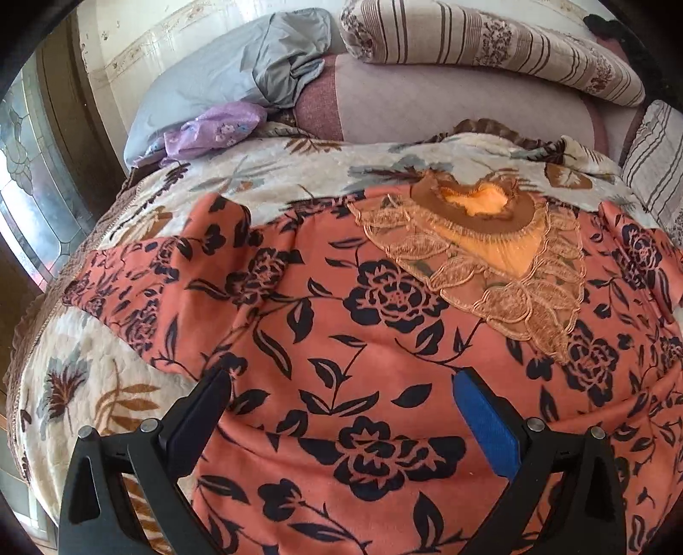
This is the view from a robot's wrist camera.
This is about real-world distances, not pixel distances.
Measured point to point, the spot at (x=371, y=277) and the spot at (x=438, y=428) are 12.3 centimetres apart.
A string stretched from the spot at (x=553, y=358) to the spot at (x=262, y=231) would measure 28.4 centimetres.
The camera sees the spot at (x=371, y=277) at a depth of 20.5 centimetres.
